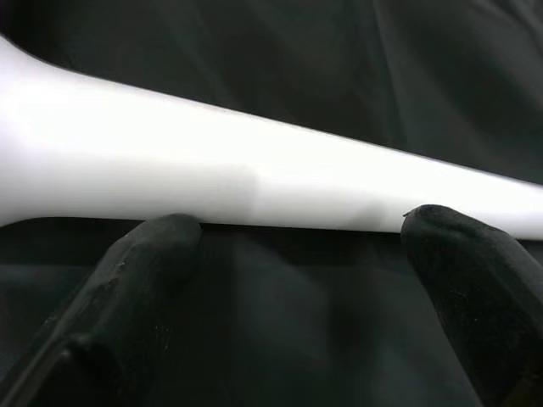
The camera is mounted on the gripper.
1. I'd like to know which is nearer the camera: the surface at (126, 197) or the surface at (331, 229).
the surface at (126, 197)
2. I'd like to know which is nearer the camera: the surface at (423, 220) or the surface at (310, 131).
the surface at (423, 220)
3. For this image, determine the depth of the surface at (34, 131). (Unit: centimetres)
approximately 7.8 centimeters
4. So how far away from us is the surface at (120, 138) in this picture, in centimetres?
approximately 8.6 centimeters
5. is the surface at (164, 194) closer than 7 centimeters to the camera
no
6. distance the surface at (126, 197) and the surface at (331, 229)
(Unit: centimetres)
approximately 8.2 centimeters
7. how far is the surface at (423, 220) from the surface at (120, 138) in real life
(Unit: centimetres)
approximately 8.0 centimeters
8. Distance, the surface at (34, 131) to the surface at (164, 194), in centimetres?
approximately 3.3 centimeters
